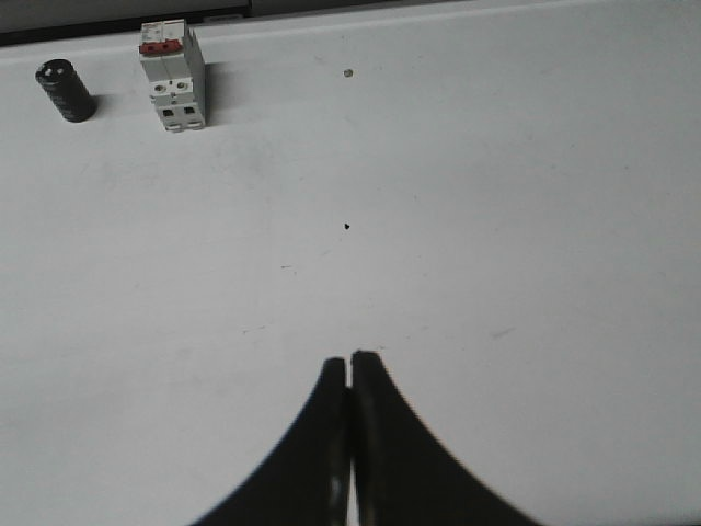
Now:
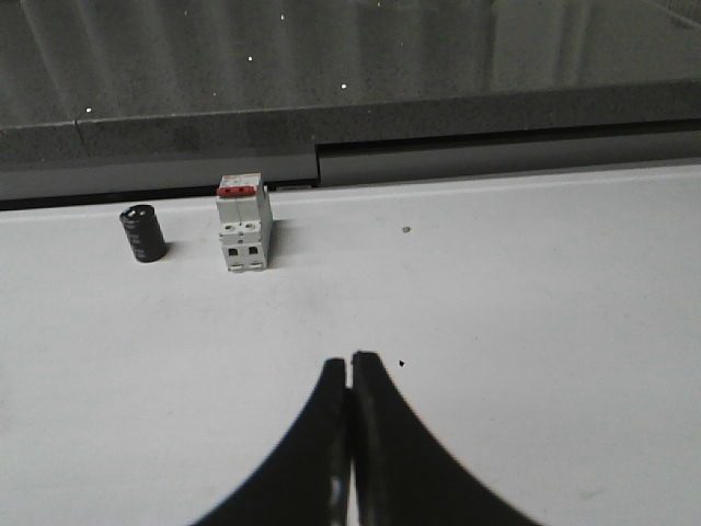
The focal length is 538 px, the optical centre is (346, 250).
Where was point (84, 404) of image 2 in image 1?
[52, 284]
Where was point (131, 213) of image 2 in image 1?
[48, 71]
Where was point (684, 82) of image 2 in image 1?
out of view
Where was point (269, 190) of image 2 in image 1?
[196, 26]
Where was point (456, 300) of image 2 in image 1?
[397, 157]
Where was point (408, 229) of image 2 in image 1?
[350, 73]
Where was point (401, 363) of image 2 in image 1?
[346, 226]
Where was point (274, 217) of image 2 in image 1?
[206, 60]
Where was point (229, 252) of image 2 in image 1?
[164, 113]
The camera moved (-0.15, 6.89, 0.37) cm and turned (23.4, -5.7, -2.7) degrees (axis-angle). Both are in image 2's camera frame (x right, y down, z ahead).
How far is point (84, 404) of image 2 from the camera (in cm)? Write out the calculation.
Same point in image 1: (52, 284)
Lens distortion: small
With the camera's turn undone = (52, 284) rotated by (-23.4, 5.7, 2.7) degrees = (84, 502)
Parallax in y = 502 − 404 = 98 px
Pixels from centre = 502 − 250 = 252 px
Depth = (focal length × move down − pixels from centre × move ahead) / parallax = (538 × 6.89 − 252 × 0.37) / 98 = (3706.82 − 93.24) / 98 = 3613.58 / 98 = 36.9 cm
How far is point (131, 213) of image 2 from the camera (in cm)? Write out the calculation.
Same point in image 1: (48, 71)
Lens distortion: small
With the camera's turn undone = (48, 71) rotated by (-23.4, 5.7, 2.7) degrees = (131, 289)
Parallax in y = 289 − 213 = 76 px
Pixels from centre = 289 − 250 = 39 px
Depth = (focal length × move down − pixels from centre × move ahead) / parallax = (538 × 6.89 − 39 × 0.37) / 76 = (3706.82 − 14.43) / 76 = 3692.39 / 76 = 48.6 cm
